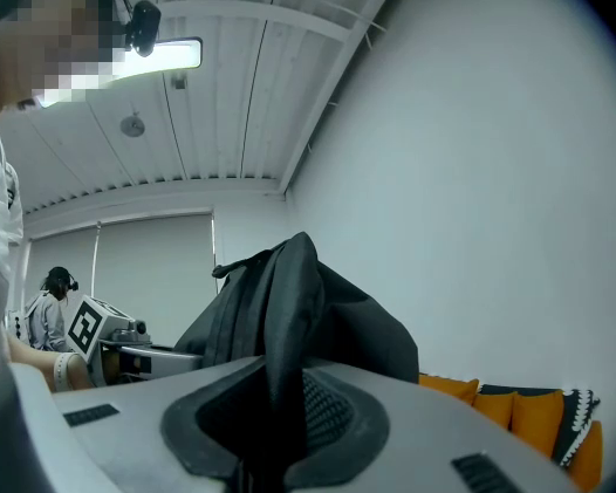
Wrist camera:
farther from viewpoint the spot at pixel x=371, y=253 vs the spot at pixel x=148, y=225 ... The spot at pixel x=148, y=225.
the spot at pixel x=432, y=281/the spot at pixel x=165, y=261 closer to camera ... The spot at pixel x=432, y=281.
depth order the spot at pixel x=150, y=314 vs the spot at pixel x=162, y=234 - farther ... The spot at pixel x=162, y=234.
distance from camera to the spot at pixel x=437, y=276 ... 0.78 m.
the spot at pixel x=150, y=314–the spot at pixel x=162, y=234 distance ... 0.97 m.
